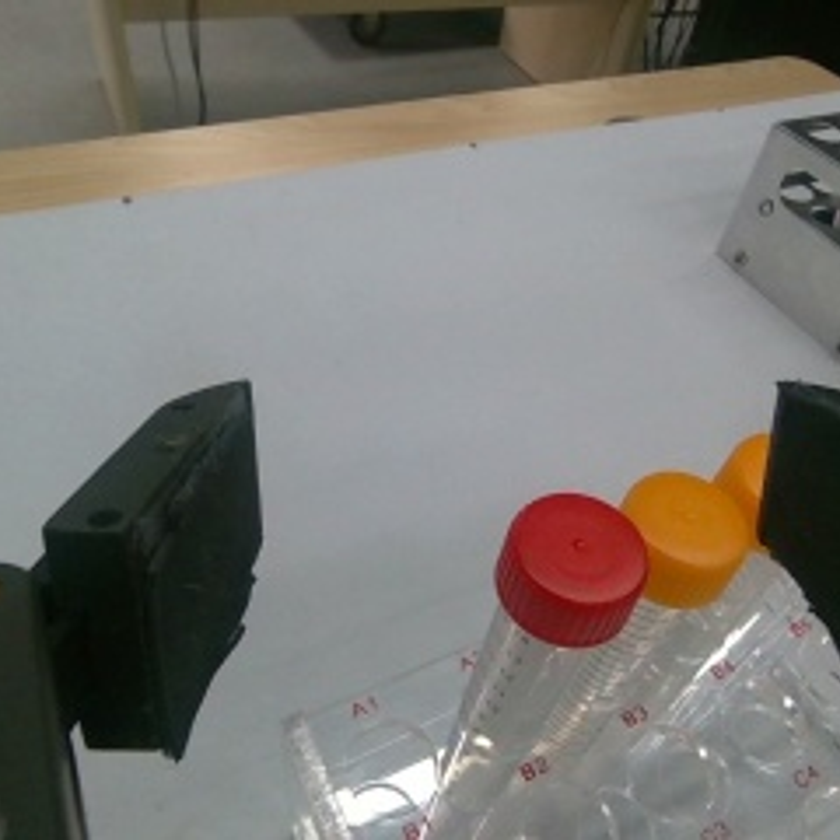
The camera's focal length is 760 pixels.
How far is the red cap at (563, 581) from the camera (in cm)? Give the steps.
True size ≈ 2.1 cm
Opposite edges: (538, 633), (602, 505)
Size in pixels = √((602 - 538)² + (633 - 505)²) = 143 px
Distance from the camera = focal length · true size / size in pixels = 760 · 2.1 / 143 = 11.2 cm
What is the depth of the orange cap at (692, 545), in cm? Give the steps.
True size ≈ 2.1 cm
Opposite edges: (675, 475), (706, 601)
Size in pixels = √((706 - 675)² + (601 - 475)²) = 130 px
Distance from the camera = focal length · true size / size in pixels = 760 · 2.1 / 130 = 12.3 cm
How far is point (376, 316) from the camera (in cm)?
33.7
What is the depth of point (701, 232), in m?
0.415
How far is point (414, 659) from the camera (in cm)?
22.9
